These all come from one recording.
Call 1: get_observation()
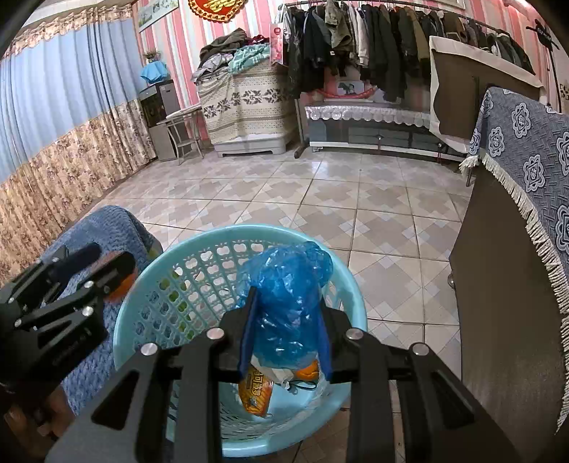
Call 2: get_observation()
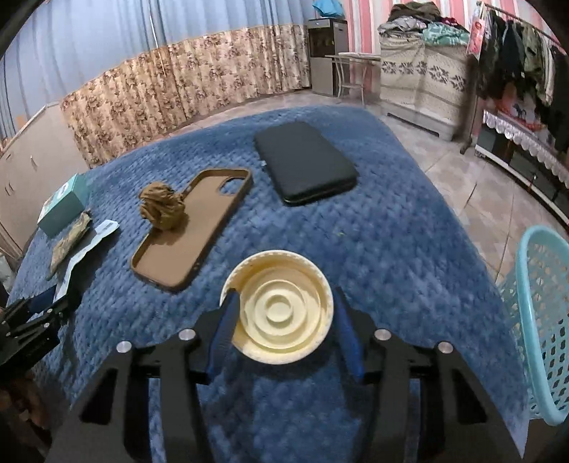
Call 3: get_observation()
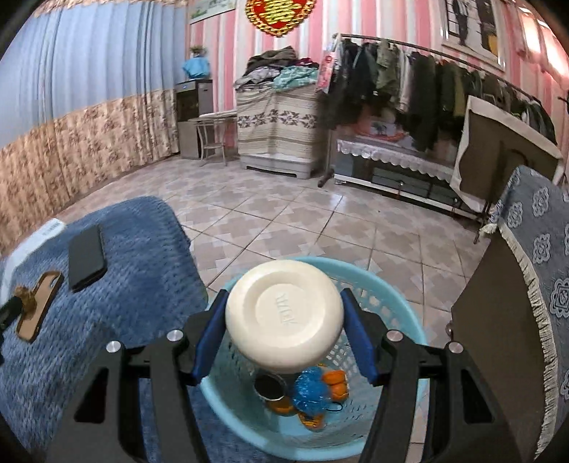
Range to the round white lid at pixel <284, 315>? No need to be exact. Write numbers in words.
four inches
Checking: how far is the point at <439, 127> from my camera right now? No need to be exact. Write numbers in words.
fifty-one inches
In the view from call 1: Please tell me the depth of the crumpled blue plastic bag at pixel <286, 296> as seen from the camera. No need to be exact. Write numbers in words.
four inches
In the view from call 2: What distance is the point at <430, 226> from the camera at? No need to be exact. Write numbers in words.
six inches
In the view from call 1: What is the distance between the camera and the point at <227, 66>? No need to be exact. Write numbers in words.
fifty-seven inches
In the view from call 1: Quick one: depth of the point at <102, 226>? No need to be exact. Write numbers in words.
fourteen inches
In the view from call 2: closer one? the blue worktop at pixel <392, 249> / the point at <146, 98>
the blue worktop at pixel <392, 249>
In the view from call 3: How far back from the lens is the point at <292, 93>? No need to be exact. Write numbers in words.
sixty-one inches
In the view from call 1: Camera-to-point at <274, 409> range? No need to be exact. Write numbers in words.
eleven inches
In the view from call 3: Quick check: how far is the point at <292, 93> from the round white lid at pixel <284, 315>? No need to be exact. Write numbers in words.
seventy-three inches
